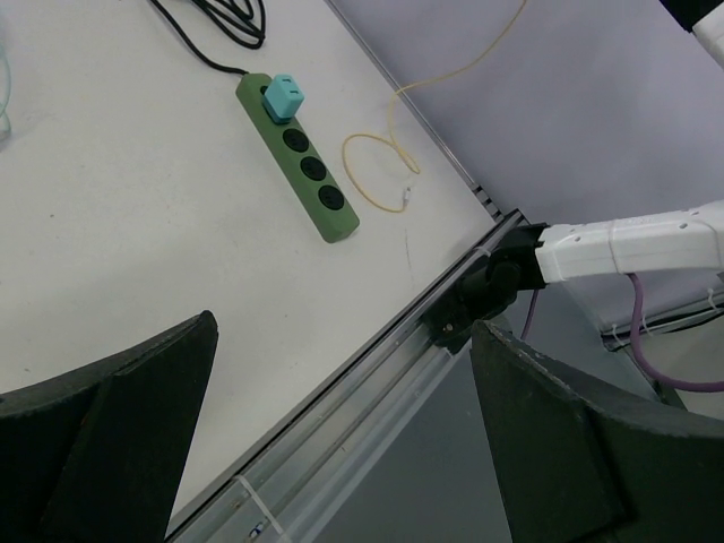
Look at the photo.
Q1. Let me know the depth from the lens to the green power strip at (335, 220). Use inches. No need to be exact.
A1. 22 inches

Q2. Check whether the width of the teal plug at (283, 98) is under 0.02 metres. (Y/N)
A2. N

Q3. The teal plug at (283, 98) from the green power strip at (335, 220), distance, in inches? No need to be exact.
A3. 6 inches

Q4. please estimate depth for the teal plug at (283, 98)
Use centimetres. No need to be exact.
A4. 54 centimetres

